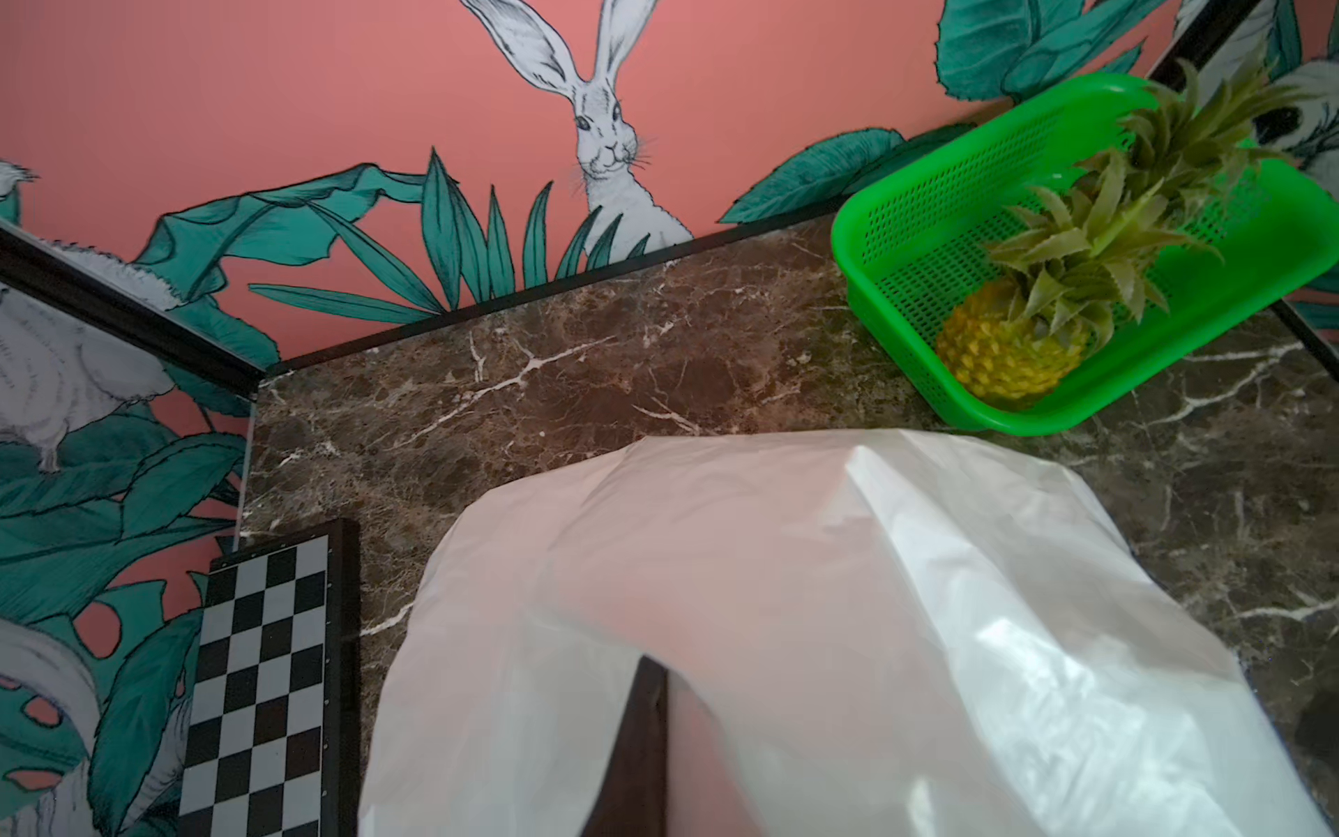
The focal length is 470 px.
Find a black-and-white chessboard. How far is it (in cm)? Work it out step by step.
Position in the image: (272, 742)
Opposite edges: (196, 678), (353, 678)
Apparent size = 353 - 196 = 157 px
Real size ≈ 14.8 cm
Distance from the camera = focal length * real size / apparent size = 470 * 14.8 / 157 = 44.3 cm
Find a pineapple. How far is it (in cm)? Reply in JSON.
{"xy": [1034, 321], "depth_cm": 35.1}
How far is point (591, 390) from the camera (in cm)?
53.3
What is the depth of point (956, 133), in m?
0.58
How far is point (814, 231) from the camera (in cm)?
57.7
